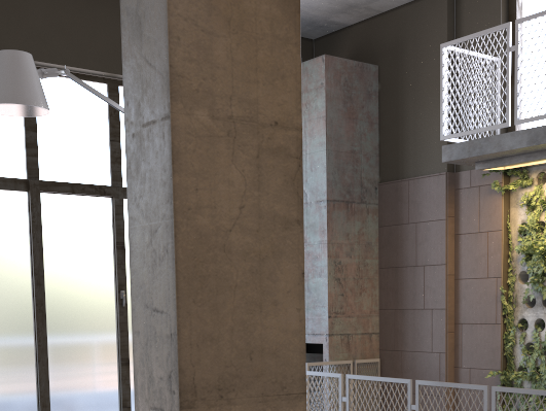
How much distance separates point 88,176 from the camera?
35.3 feet

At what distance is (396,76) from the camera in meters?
11.1

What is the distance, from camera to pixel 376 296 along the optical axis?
1109 centimetres

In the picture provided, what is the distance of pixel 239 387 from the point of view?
3.10m

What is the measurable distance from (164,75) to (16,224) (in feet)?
24.7

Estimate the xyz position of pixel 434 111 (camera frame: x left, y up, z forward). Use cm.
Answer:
(-183, 104, 1056)

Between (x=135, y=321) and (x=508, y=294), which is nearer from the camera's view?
(x=135, y=321)

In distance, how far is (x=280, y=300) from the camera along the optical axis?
10.6ft

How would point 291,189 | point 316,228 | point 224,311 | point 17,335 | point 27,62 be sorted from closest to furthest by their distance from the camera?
point 224,311 < point 291,189 < point 27,62 < point 17,335 < point 316,228

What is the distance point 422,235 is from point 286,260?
7.48 m

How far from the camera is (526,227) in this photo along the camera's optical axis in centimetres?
953

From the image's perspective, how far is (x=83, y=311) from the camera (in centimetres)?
1052

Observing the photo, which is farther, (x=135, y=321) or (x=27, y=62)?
(x=27, y=62)

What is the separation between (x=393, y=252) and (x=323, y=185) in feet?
3.79

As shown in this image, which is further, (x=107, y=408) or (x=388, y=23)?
(x=388, y=23)

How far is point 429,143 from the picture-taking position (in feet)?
34.8

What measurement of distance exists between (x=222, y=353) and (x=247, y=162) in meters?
0.66

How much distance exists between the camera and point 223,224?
3.13 meters

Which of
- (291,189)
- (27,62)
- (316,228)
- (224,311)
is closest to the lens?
(224,311)

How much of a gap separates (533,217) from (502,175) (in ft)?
1.93

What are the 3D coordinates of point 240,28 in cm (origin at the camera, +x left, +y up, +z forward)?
(10, 58, 325)

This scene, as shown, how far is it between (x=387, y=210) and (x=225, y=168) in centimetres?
808

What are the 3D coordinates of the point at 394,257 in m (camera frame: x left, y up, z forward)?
(-1.46, -0.60, 10.93)
